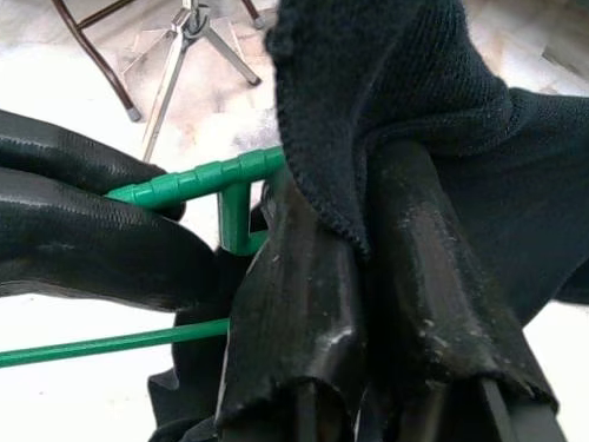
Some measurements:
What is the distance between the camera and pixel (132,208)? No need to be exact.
87 mm
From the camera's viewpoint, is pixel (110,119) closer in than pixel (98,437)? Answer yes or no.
No
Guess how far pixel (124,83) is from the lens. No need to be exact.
1075 mm
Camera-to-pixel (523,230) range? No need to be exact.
123 mm
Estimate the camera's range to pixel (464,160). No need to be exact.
103 mm
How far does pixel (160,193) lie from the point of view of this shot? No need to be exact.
90 mm
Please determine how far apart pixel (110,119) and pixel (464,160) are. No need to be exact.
1045 mm
